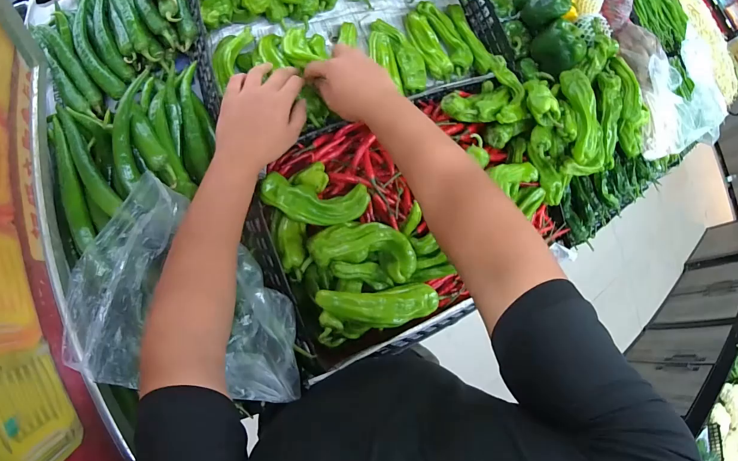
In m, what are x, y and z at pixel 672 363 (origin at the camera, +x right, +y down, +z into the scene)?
(1.680, 0.797, 1.445)

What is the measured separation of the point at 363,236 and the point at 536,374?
28.6 cm

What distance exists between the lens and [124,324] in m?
0.317

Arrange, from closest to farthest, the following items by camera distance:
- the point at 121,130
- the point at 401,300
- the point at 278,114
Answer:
1. the point at 121,130
2. the point at 278,114
3. the point at 401,300

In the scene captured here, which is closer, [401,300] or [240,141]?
[240,141]

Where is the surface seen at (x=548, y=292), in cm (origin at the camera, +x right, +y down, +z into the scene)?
(14.3, 5.2, 26.9)

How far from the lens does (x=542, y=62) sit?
1.930 feet

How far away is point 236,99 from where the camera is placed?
0.397m

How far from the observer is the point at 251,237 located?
0.482 meters

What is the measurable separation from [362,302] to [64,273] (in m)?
0.355

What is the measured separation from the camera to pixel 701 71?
0.916 meters

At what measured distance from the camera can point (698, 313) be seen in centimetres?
181.7

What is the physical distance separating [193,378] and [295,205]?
233mm

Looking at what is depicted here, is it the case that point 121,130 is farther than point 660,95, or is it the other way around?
point 660,95

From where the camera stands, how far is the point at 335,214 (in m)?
0.456

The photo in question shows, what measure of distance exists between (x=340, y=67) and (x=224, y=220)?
22.3cm

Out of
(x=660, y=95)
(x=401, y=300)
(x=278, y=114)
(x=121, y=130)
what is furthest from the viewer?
(x=660, y=95)

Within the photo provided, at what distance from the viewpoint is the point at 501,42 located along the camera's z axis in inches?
23.35

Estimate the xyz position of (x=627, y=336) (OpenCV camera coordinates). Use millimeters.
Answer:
(1716, 754, 1960)

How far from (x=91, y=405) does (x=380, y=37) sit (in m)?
0.652

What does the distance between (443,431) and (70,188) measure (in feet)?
1.467

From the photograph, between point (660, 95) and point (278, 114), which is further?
point (660, 95)

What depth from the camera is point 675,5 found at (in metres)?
0.940
